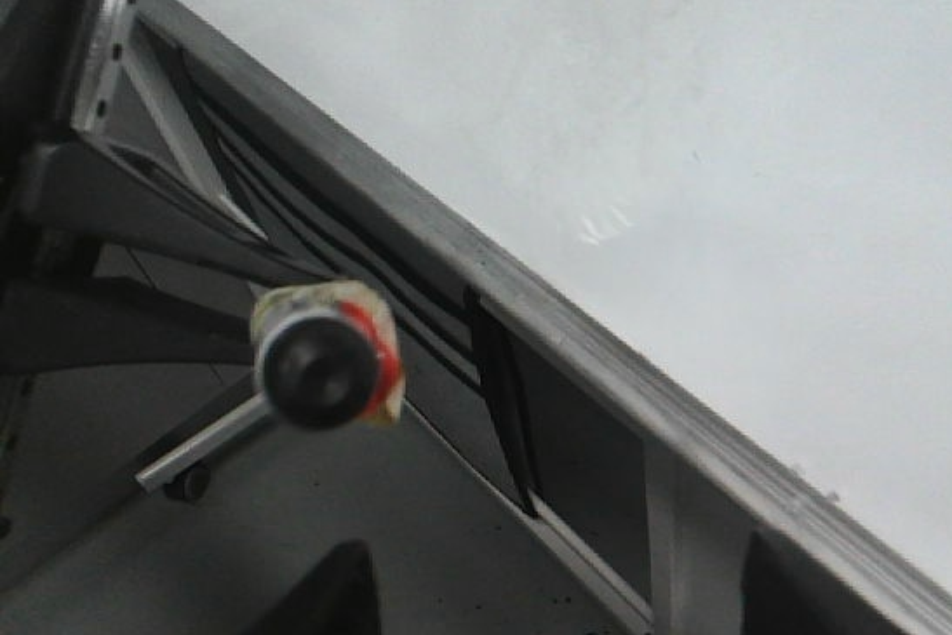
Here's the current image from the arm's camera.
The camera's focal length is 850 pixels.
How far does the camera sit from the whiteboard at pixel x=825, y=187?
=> ~26.1 cm
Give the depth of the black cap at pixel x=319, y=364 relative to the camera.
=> ~14.5 cm
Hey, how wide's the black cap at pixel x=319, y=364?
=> ~1.9 cm
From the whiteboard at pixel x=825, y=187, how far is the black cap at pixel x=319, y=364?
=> ~17.7 cm
